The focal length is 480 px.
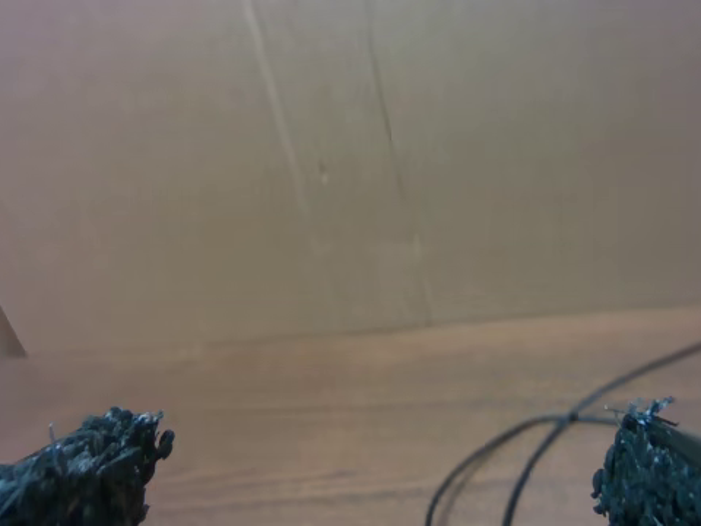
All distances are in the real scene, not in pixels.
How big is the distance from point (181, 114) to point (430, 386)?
1.574 feet

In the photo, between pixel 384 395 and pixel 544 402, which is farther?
pixel 384 395

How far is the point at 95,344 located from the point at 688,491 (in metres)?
0.988

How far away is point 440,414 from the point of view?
470 mm

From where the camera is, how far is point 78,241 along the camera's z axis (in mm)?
814

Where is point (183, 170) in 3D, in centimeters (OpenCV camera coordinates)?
(-23.5, -13.1, 68.9)

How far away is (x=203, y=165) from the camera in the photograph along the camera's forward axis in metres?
0.674

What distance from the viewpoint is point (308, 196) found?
63.8cm

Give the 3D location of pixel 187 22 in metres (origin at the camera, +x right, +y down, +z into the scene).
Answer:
(-0.201, -0.298, 0.600)

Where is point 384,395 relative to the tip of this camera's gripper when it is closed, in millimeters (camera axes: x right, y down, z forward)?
(32, 112, 431)

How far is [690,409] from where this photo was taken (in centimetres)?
37.9

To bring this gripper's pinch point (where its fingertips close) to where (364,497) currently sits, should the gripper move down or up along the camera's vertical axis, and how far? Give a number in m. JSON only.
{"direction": "down", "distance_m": 0.165}

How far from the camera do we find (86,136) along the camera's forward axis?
722 millimetres

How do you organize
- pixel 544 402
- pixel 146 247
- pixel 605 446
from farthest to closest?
1. pixel 146 247
2. pixel 544 402
3. pixel 605 446

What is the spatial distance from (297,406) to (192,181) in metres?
0.353

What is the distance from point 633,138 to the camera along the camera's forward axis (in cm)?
47.8

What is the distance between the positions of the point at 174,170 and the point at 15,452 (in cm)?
42.3

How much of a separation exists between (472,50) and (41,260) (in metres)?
0.791

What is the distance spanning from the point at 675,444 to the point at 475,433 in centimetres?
38.6

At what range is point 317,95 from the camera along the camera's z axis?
58.0 cm

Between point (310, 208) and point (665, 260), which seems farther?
point (310, 208)

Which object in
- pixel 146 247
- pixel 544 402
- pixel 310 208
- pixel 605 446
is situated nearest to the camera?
pixel 605 446

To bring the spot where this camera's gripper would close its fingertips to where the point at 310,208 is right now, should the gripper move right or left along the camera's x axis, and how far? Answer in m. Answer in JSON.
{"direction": "left", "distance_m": 0.060}

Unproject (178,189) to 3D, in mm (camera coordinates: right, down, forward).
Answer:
(-246, -107, 704)

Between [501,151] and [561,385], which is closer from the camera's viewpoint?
[561,385]

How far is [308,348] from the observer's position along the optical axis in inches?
26.89

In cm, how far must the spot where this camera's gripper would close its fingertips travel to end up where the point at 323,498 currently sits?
36.3
